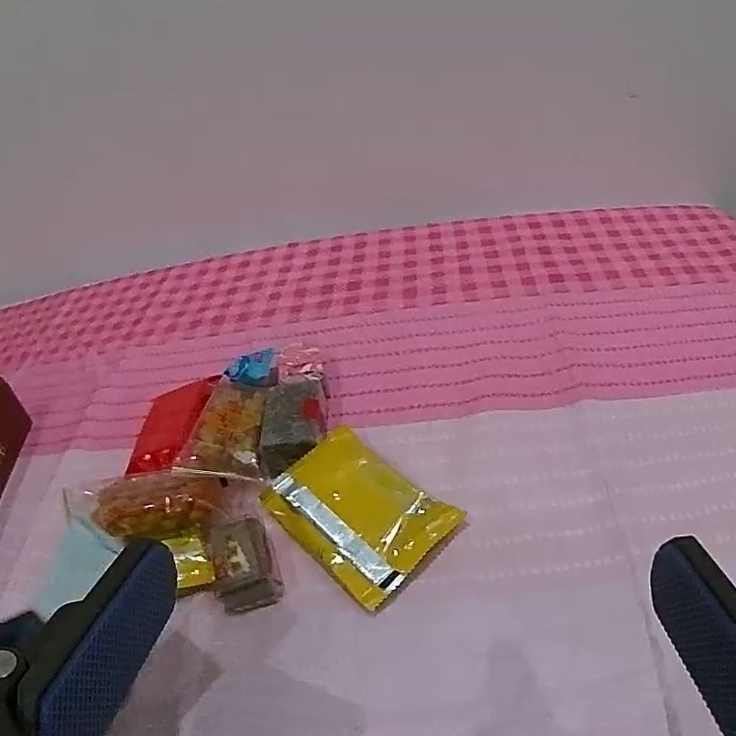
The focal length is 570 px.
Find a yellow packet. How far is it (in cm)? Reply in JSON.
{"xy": [342, 501], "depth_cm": 30.0}
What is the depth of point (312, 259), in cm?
56.3
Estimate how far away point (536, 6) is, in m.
0.439
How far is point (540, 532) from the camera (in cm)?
28.8
